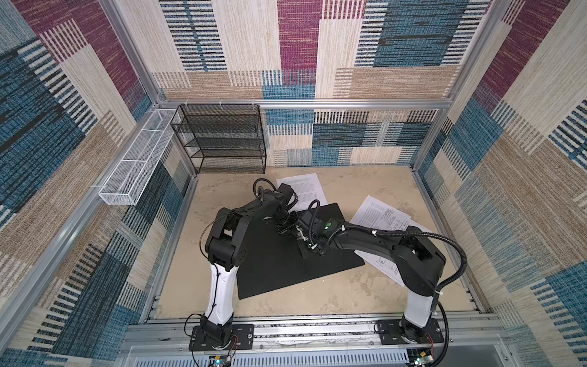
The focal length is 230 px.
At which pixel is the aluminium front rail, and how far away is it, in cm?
(464, 334), 75.2 cm
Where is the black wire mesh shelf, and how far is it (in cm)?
(217, 139), 112.6 cm
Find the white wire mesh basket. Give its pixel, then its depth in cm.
(128, 183), 72.0 cm
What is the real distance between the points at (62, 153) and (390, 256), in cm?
81.9
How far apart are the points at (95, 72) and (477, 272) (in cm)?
142.0
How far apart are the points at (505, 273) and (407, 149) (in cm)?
66.5
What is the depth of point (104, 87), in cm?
69.8
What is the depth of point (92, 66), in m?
0.66
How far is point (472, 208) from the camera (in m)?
0.88
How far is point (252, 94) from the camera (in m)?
0.95
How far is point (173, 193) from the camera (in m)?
1.09
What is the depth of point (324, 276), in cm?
87.8
